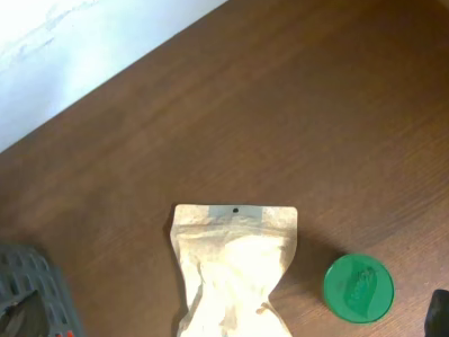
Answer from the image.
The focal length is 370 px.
Put a dot at the midpoint of the green-lidded jar and the beige paper pouch: is the beige paper pouch to the dot's left or right?

left

If the green-lidded jar slid a bit leftward in the camera's view, would the room between it and the gripper become smaller or larger?

smaller

